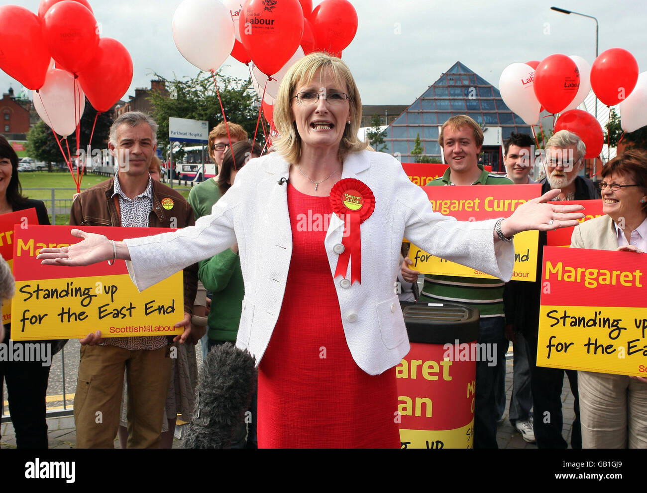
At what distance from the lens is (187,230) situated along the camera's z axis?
2086 mm

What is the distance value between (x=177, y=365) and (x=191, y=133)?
1820cm

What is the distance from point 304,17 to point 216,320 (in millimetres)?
3680

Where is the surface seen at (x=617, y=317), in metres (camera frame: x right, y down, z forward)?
(1.67, 0.40, 2.88)

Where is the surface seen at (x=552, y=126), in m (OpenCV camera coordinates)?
(3.20, -1.68, 7.10)

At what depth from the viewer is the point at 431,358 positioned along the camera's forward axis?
9.75 ft

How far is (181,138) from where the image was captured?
65.6 feet

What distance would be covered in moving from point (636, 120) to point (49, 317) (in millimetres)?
6463

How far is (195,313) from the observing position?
3.52m

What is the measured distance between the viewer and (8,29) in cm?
372

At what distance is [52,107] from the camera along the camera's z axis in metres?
4.30

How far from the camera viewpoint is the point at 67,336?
9.91 feet

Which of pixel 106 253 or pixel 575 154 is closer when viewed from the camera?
pixel 106 253

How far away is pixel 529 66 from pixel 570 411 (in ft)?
13.1

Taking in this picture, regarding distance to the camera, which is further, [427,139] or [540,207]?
[427,139]

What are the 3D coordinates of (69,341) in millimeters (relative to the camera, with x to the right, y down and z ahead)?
(-3421, 1276, 6848)

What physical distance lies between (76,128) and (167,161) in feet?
117

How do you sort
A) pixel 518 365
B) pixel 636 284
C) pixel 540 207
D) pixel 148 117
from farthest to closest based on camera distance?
pixel 518 365 > pixel 148 117 > pixel 636 284 > pixel 540 207

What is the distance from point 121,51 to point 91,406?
2954 millimetres

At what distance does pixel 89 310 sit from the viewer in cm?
306

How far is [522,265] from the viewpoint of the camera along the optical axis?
3.72 meters

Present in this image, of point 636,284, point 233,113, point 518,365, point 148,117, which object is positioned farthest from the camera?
point 233,113

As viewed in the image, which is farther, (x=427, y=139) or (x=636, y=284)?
(x=427, y=139)
